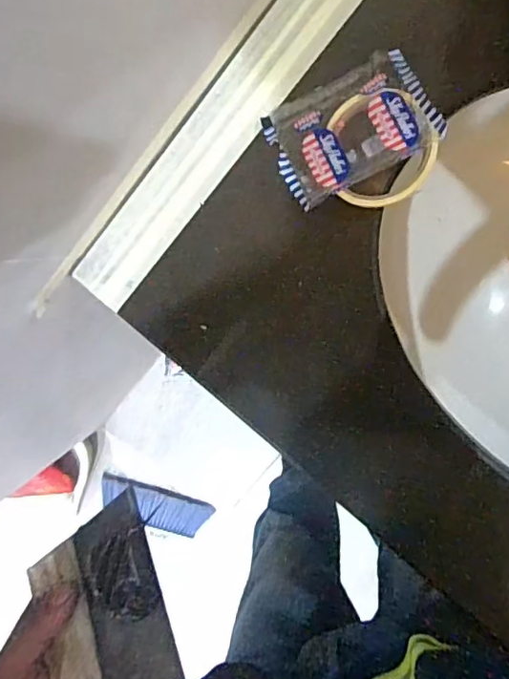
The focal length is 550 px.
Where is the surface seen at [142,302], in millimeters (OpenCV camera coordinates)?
(-102, -35, 508)

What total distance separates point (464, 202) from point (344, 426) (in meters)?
0.29

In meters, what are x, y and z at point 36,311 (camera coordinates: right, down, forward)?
(-0.194, -0.026, 0.504)

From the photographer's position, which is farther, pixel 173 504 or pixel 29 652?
pixel 173 504

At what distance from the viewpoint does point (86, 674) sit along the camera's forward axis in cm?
35.8

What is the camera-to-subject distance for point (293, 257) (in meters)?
0.48

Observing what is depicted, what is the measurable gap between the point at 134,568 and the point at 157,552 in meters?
1.16

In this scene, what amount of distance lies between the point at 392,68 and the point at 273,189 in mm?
138

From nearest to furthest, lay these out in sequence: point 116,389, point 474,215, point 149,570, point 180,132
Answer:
point 149,570
point 180,132
point 474,215
point 116,389

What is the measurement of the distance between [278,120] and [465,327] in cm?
32.2

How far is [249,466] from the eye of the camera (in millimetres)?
1422

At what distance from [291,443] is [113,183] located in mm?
278

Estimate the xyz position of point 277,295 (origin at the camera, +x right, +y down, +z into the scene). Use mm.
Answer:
(21, -40, 489)

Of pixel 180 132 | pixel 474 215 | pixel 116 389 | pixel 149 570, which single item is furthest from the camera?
pixel 116 389

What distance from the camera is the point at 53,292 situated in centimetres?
51.8

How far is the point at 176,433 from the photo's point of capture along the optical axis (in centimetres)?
144.9

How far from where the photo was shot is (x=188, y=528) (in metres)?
1.44

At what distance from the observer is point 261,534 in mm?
995

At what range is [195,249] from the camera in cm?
49.4

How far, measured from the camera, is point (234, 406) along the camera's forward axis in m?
0.52

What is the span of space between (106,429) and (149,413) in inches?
4.62

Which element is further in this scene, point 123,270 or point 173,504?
point 173,504

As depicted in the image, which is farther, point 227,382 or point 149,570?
point 227,382
